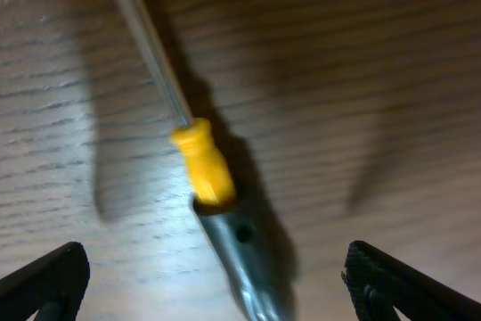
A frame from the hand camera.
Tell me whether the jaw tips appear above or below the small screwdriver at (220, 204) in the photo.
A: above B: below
B
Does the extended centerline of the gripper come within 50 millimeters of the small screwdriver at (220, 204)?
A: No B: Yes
B
